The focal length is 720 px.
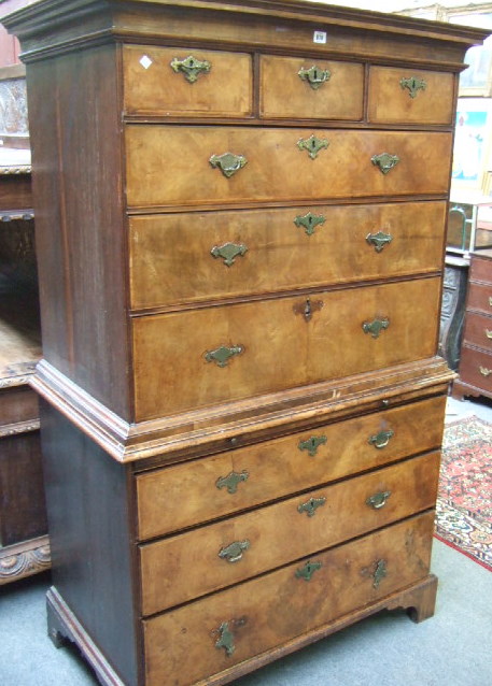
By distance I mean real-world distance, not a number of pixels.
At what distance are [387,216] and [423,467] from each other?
81cm

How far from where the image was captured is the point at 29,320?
278 centimetres

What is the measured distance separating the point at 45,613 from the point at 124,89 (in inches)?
68.8

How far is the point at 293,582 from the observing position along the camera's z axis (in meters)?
2.01

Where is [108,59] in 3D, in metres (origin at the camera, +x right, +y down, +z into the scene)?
(-0.28, -0.57, 1.44)

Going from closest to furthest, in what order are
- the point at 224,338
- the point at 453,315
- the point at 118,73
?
1. the point at 118,73
2. the point at 224,338
3. the point at 453,315

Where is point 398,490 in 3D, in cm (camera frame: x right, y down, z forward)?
(46, 45, 217)

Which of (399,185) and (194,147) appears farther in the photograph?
(399,185)

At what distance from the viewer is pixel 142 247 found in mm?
1521

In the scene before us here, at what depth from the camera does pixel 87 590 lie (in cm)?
200

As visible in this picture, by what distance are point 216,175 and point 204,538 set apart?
0.88 meters

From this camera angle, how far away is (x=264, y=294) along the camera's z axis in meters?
1.73

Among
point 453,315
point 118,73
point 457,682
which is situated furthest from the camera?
point 453,315

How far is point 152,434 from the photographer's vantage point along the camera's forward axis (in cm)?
162

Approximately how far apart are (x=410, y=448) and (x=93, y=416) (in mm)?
983

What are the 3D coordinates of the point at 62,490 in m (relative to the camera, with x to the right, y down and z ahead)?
(-0.52, 0.42, 2.05)

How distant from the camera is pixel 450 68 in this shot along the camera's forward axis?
6.27 feet

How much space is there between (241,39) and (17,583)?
6.40ft

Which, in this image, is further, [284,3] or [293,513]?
[293,513]

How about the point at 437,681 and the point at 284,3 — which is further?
the point at 437,681

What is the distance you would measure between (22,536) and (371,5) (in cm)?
384

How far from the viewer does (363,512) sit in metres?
2.11

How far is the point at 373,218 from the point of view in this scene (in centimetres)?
188
